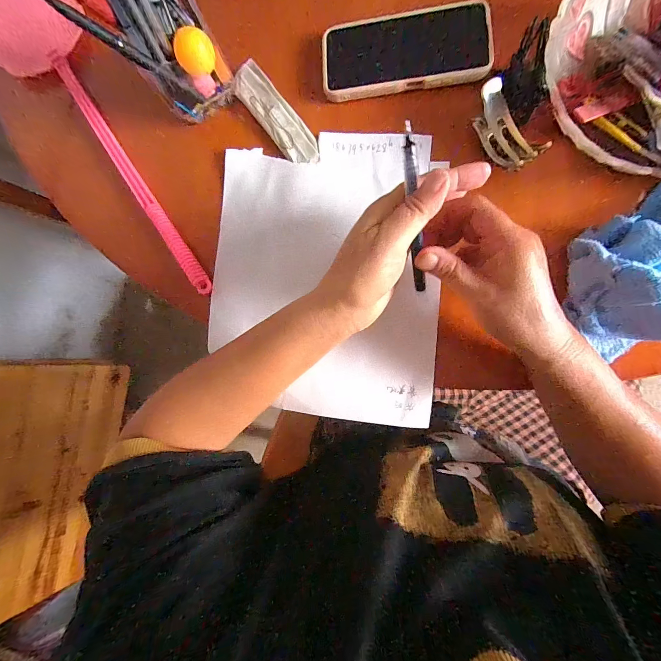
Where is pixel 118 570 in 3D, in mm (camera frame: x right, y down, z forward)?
(-147, 167, 217)

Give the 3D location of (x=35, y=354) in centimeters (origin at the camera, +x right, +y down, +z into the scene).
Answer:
(-91.3, 7.5, 96.8)

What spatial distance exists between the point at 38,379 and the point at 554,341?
114.1 centimetres

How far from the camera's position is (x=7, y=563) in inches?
35.35

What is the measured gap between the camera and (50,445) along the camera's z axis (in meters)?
0.925

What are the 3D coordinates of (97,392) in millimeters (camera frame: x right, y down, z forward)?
(-728, 195, 978)

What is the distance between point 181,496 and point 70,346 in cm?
107.6

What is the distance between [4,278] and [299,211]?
3.336 feet

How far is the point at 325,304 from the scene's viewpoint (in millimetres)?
226

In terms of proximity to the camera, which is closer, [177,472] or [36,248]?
[177,472]

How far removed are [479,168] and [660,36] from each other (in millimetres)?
262

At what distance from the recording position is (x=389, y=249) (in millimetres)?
203

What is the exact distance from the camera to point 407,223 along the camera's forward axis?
0.663 ft

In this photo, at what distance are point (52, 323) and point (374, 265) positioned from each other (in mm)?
1207

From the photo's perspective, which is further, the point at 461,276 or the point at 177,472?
the point at 177,472

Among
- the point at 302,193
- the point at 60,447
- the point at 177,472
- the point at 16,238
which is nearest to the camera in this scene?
the point at 177,472

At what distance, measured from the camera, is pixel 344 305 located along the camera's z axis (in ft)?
0.710

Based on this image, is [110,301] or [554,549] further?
[110,301]

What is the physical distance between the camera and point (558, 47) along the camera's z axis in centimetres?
29.2

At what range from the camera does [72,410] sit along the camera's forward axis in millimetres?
932

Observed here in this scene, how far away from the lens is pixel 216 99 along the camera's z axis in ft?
1.156

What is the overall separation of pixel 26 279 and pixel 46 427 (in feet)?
1.424

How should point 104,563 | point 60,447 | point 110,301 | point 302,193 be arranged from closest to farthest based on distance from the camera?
point 104,563 → point 302,193 → point 60,447 → point 110,301
